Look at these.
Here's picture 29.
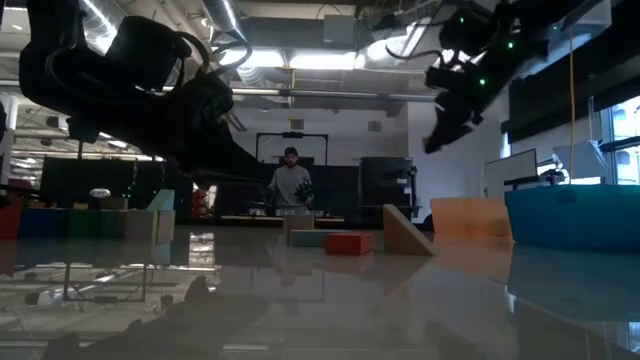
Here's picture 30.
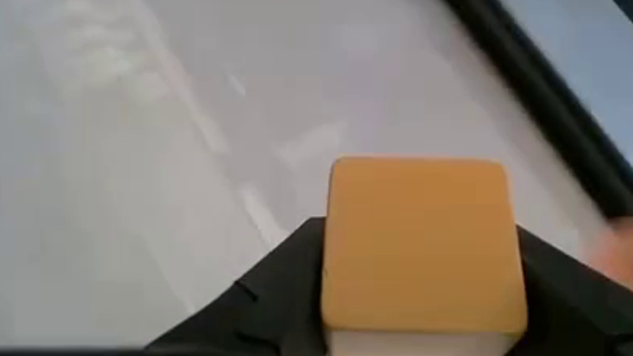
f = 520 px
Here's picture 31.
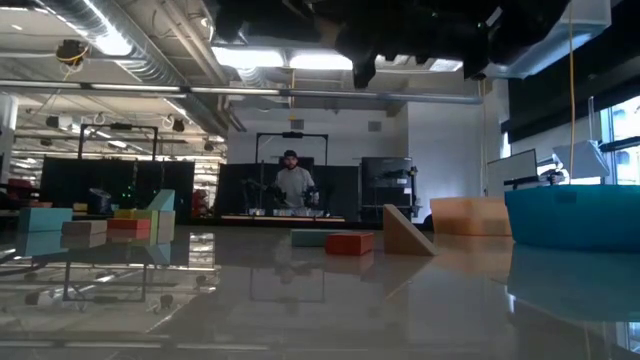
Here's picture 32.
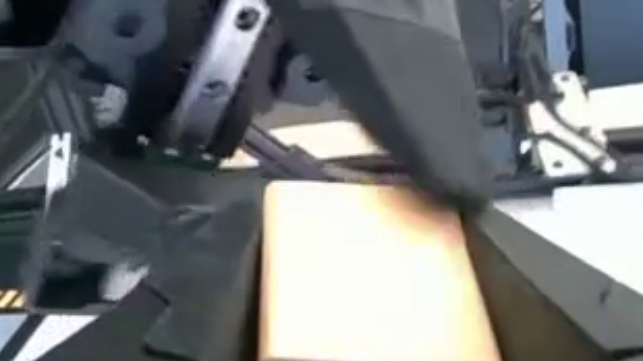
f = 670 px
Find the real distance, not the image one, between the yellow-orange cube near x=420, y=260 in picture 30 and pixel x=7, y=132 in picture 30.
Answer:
about 245 mm
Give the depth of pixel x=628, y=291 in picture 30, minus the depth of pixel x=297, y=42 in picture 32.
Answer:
-44 mm
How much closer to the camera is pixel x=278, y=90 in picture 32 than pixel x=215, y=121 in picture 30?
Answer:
110 mm
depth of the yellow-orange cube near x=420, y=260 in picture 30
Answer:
about 80 mm
